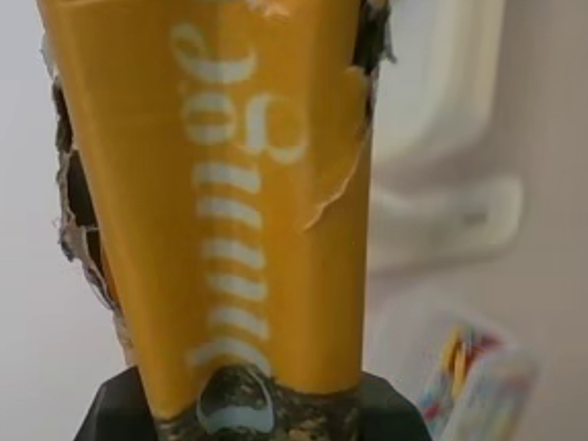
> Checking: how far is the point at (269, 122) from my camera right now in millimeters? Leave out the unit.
59
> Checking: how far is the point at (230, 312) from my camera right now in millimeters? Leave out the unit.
61
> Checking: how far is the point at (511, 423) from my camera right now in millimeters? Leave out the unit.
446
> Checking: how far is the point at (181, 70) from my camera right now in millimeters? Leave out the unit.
59
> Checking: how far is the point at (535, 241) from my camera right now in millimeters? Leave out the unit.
471
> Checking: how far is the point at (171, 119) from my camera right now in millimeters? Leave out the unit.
59
